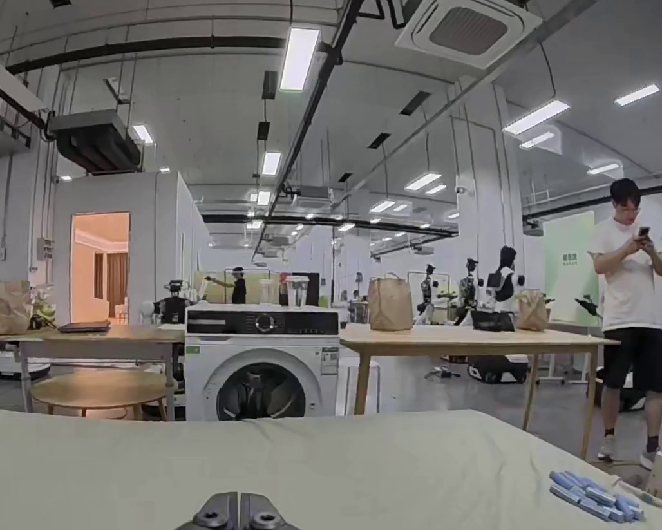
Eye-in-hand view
How far is it from the surface at (106, 229) over to the surface at (119, 167)? [feet] Number only.
4.0

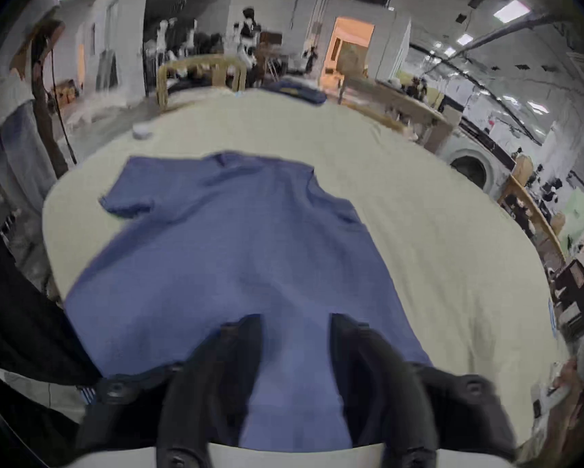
How far is it from the surface at (220, 206) over to the surface at (410, 286)? [feet] Number only.
0.9

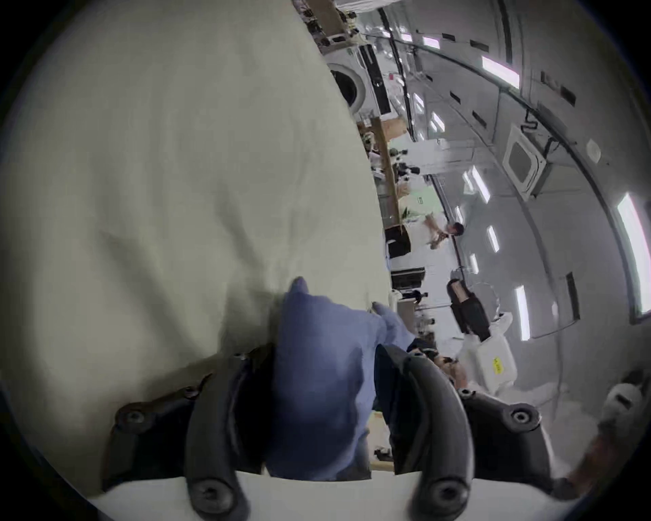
How far is it from the surface at (397, 155) over to the surface at (448, 146)? [feet] Number only.
8.0

